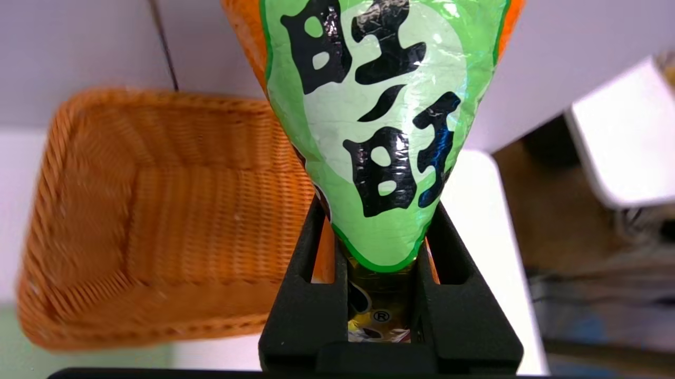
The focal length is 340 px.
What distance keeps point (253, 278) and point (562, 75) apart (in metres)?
0.369

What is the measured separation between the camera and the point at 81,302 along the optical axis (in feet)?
0.824

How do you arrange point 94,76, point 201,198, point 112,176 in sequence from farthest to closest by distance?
point 201,198 → point 112,176 → point 94,76

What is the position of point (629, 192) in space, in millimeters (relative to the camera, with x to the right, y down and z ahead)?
(460, 1, 537)

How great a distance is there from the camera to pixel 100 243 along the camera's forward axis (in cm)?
29.0

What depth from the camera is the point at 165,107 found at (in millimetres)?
292

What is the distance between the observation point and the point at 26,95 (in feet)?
0.914

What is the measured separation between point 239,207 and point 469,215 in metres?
0.285

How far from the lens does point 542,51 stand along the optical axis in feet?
0.978

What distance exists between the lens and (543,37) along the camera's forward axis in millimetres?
279

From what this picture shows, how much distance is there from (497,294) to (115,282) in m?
0.407

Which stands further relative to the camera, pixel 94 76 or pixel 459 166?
pixel 459 166

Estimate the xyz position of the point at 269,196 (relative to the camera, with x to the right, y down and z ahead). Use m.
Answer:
(-0.077, 0.005, 0.373)

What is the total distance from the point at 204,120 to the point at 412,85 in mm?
290

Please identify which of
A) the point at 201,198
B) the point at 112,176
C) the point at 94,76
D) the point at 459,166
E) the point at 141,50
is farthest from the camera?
the point at 459,166

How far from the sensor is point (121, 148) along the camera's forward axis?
0.316 metres

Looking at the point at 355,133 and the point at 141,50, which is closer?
the point at 355,133

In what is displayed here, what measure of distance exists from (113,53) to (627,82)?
812 millimetres

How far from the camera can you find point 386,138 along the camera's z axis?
6.5 centimetres

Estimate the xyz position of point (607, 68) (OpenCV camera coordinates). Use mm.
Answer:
(266, -123, 337)

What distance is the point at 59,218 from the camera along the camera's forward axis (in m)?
0.252

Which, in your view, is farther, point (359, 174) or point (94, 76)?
point (94, 76)

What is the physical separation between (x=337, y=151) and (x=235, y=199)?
0.316 meters
